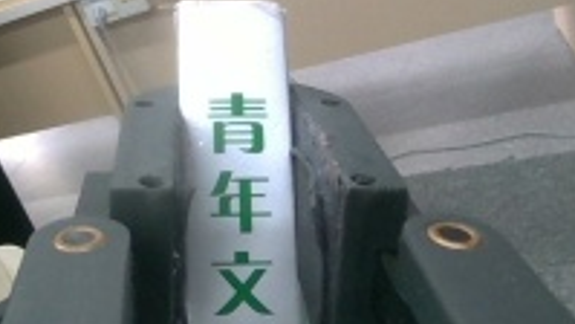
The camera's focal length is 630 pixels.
Say which is nearer to the lens: the surface at (281, 296) or the surface at (10, 218). Tell me briefly.

The surface at (281, 296) is closest.

What's the distance from my viewpoint to the surface at (307, 293)? Tell me briefly.

0.09 metres or so.

Find the distance between the surface at (417, 183) and the surface at (281, 296). Tell me briefly.

Around 1.59 metres.

Where along the depth axis is the surface at (527, 206), counting from the camera? Tell me briefly.

1.49 metres or so.

From where the camera stands, is the surface at (570, 1) or the surface at (290, 282) closer? Tell me briefly.

The surface at (290, 282), I think.

I'm wondering how far the surface at (290, 282) is from the surface at (10, 218). Tell me briefly.

roughly 1.53 metres

In this picture, how far from the camera is the surface at (417, 183)? Tell me briefly.

1.65 metres from the camera.

